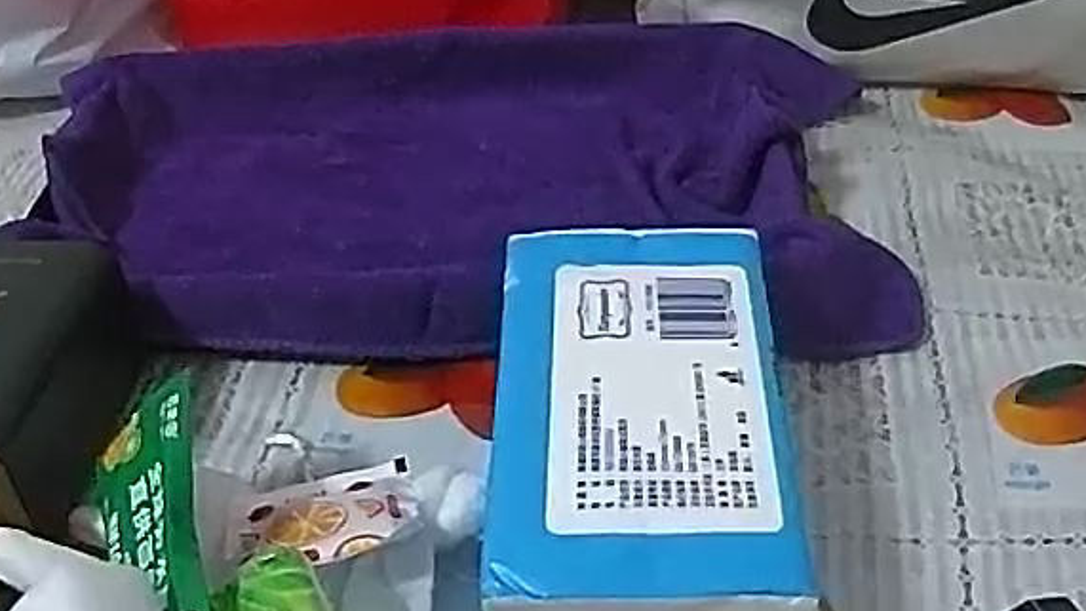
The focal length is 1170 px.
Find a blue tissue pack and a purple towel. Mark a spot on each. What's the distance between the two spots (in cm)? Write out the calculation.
Blue tissue pack: pixel (649, 554), depth ≈ 29.8 cm
Purple towel: pixel (310, 202), depth ≈ 54.0 cm
Offset in the image plane ≈ 16.3 cm
Depth offset = 54.0 - 29.8 = 24.2 cm
Total distance = √(offset in the image plane² + depth offset²) = √(16.3² + 24.2²) = 29.2 cm
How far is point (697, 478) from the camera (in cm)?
31.7
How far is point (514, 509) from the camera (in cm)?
31.6
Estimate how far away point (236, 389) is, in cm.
44.8
